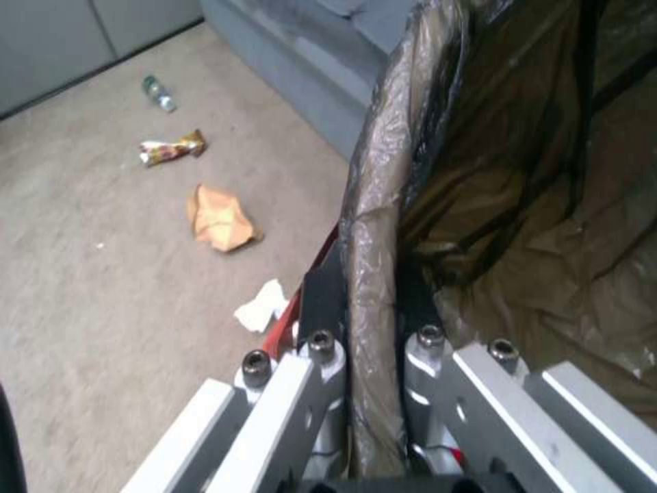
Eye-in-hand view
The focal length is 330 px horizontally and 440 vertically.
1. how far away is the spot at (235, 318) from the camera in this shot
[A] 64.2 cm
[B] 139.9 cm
A
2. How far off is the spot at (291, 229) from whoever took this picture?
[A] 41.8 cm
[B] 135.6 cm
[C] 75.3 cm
C
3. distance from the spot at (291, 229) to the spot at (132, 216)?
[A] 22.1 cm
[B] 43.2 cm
B
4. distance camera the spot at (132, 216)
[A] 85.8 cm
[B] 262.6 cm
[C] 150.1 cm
A
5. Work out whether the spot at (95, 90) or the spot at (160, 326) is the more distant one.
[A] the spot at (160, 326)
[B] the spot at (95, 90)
B
